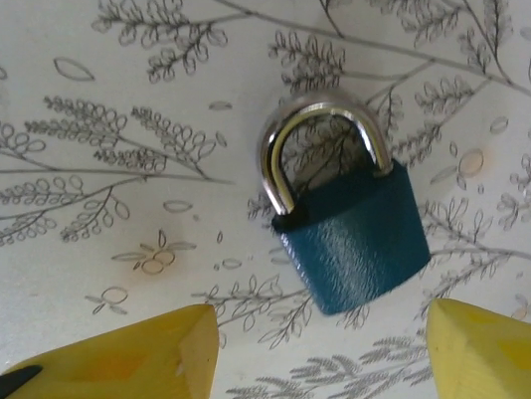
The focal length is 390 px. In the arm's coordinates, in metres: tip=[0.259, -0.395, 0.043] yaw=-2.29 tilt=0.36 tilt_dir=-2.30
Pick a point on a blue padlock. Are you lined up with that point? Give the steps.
Blue padlock: pixel (357, 239)
Where the gripper would land: (306, 288)
Gap right in the picture ≈ 0.013 m
Gap up in the picture ≈ 0.015 m
Picture right, in the arm's axes = (cos(yaw), sin(yaw)) = (cos(-2.29), sin(-2.29)) = (-0.659, -0.752)
Picture up, in the arm's axes = (-sin(yaw), cos(yaw)) = (0.752, -0.659)
Move = gap right × picture right + gap up × picture up = 0.013 × (-0.659, -0.752) + 0.015 × (0.752, -0.659) = (0.003, -0.020) m
Goal = tip + move = (0.259, -0.395) + (0.003, -0.020) = (0.262, -0.415) m
Length of the move = √(0.003² + (-0.020)²) = 0.02022 m
Lined up (within 0.02 m)? 0.02022 ≥ 0.02, so no
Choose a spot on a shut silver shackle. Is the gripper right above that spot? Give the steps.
Shut silver shackle: pixel (317, 133)
Where the gripper would land: (306, 288)
Gap right in the picture ≈ 0.008 m
Gap up in the picture ≈ 0.039 m
Picture right, in the arm's axes = (cos(yaw), sin(yaw)) = (cos(-2.29), sin(-2.29)) = (-0.659, -0.752)
Picture up, in the arm's axes = (-sin(yaw), cos(yaw)) = (0.752, -0.659)
Move = gap right × picture right + gap up × picture up = 0.008 × (-0.659, -0.752) + 0.039 × (0.752, -0.659) = (0.024, -0.032) m
Goal = tip + move = (0.259, -0.395) + (0.024, -0.032) = (0.283, -0.427) m
Length of the move = √(0.024² + (-0.032)²) = 0.040 m
Lined up (within 0.02 m)? 0.040 ≥ 0.02, so no
